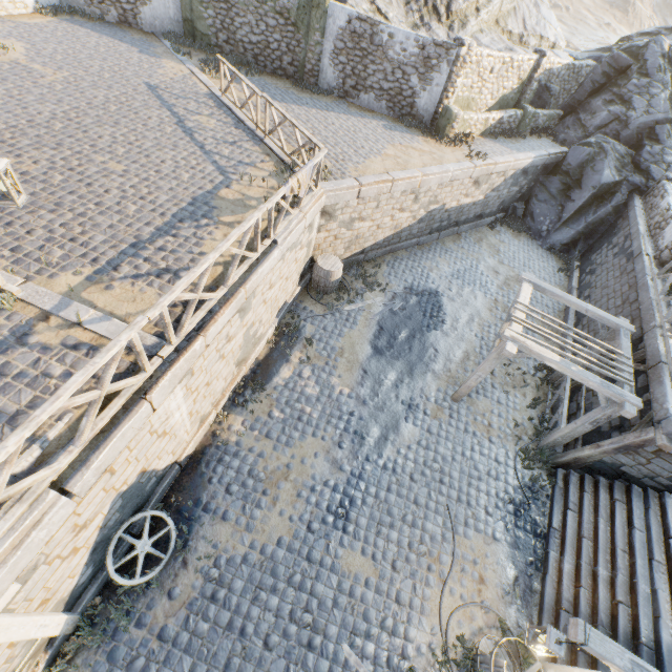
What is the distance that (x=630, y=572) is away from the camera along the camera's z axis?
7.25m

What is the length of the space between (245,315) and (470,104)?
15.4 metres

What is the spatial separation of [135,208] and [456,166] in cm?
1124

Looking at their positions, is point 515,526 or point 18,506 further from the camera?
point 515,526

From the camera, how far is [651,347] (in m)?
8.80

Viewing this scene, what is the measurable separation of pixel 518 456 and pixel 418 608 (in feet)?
16.1

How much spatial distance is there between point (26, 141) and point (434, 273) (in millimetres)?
13530

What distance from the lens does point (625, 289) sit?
11.8 meters

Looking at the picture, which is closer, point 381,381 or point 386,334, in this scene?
point 381,381

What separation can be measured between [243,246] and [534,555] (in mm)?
9676

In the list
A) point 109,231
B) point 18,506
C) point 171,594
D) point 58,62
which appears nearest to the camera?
point 18,506

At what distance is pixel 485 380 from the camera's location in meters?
11.1

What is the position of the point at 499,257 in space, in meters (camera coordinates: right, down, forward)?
(7.78, -3.72, 16.00)

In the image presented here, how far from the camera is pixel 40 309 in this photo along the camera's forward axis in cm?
573

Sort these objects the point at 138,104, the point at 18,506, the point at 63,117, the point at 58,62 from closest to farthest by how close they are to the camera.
1. the point at 18,506
2. the point at 63,117
3. the point at 138,104
4. the point at 58,62

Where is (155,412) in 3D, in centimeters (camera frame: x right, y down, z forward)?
(-304, 129, 568)

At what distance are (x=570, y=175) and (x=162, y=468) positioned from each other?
69.3ft

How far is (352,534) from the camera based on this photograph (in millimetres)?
7488

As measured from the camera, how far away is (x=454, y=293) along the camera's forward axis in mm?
13609

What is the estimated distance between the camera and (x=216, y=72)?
14.2 metres

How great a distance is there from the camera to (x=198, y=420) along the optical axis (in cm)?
774

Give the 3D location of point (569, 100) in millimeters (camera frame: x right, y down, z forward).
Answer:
(13048, -13165, 18766)

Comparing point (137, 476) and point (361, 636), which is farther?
point (361, 636)
